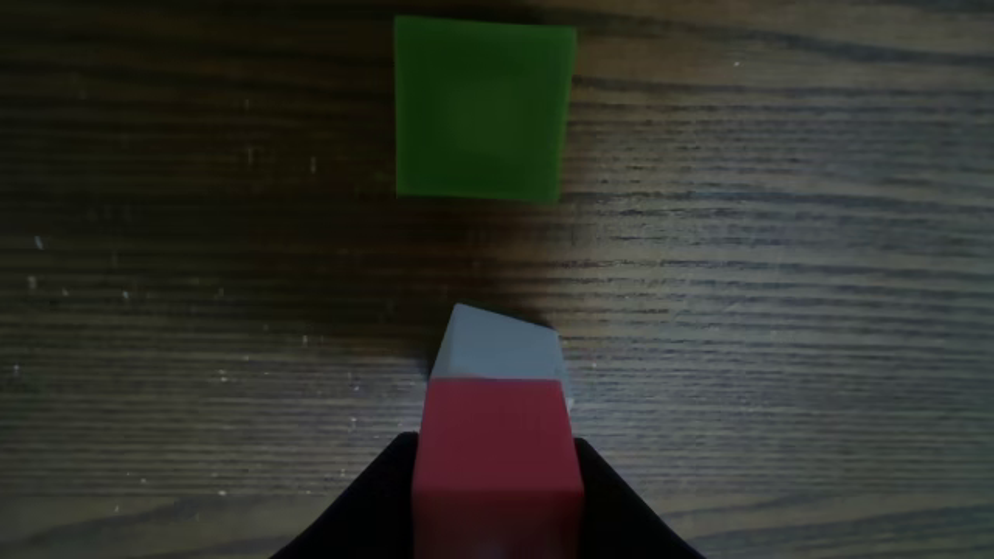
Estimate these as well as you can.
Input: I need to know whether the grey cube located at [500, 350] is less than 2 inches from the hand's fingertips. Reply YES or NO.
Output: YES
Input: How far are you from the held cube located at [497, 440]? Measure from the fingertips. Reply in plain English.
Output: The gap from the gripper tips to the held cube located at [497, 440] is around 18 millimetres.
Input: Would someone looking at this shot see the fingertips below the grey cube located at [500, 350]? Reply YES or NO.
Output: YES.
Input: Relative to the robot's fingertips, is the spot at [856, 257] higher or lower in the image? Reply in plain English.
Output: In the image, the spot at [856, 257] appears higher than the robot's fingertips.
